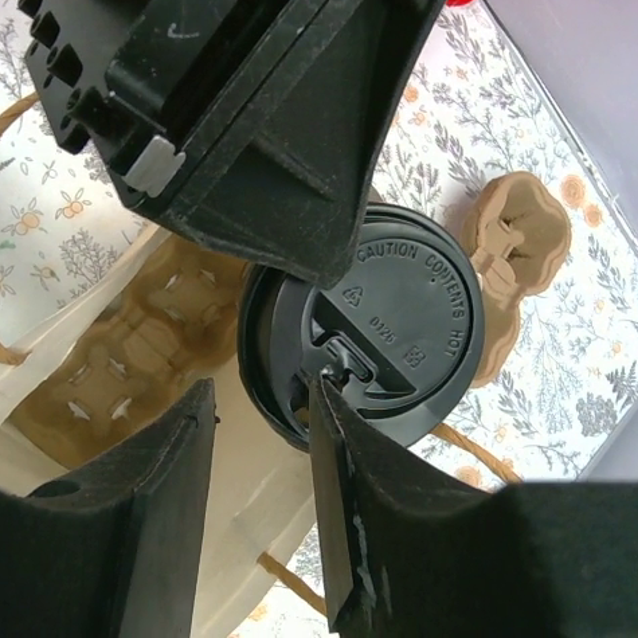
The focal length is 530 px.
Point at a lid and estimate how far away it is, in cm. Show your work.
Pixel: (395, 332)
Edge pixels: (254, 400), (476, 276)
Size in pixels = √((476 - 254)² + (400 - 276)²) = 254 px
Real size ≈ 8.6 cm
Distance from the camera = focal length · real size / size in pixels = 530 · 8.6 / 254 = 17.9 cm
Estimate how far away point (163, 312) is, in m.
0.43
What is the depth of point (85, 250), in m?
0.43
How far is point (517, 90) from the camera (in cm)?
57.8
